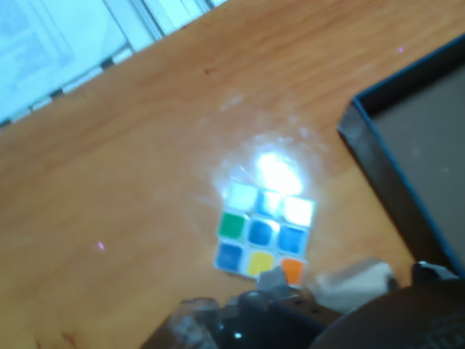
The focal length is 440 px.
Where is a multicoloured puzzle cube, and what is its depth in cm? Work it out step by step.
Position in the image: (267, 218)
Edges: (218, 223), (306, 245)
Size in pixels = sqrt((306 - 218)**2 + (245 - 223)**2) = 91 px
Real size ~ 5.5 cm
Distance from the camera = focal length * real size / size in pixels = 440 * 5.5 / 91 = 26.6 cm
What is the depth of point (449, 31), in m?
0.340
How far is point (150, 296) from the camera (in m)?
0.317
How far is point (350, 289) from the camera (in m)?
0.268
